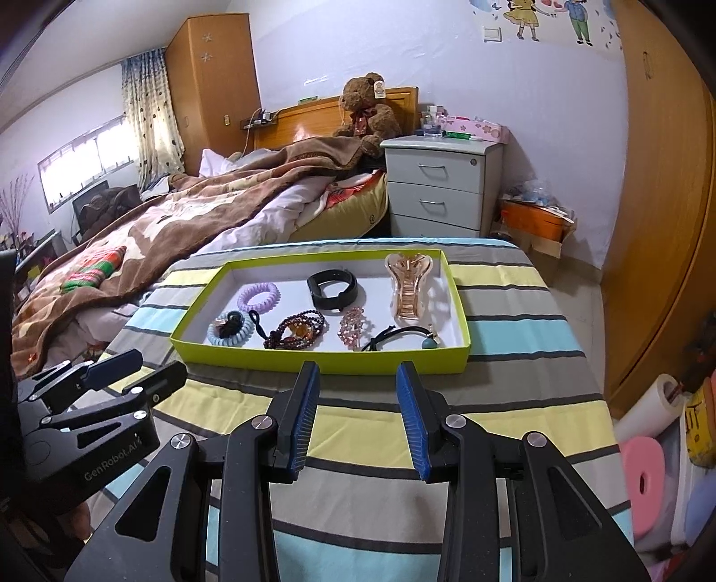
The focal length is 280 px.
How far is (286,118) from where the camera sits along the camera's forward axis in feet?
5.335

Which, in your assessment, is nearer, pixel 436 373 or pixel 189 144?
pixel 436 373

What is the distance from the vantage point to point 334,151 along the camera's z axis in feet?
3.471

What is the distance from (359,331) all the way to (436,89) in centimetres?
139.6

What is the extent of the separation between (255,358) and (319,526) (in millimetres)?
143

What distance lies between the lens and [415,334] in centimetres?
24.9

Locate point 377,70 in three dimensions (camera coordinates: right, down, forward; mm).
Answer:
(123, -1301, 1145)

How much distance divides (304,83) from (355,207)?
134.3 cm

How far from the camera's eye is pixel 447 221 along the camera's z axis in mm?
964

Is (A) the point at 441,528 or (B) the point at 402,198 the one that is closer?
(A) the point at 441,528

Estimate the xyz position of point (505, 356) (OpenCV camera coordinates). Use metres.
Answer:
(0.131, 0.049, 0.214)

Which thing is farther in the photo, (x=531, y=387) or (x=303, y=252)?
(x=303, y=252)

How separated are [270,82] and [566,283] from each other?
244.3cm

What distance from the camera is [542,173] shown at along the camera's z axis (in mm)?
958

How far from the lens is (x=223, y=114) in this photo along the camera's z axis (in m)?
1.617

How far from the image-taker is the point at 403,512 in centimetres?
13.1

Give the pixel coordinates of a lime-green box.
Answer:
[313,358]

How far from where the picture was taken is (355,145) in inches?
42.66
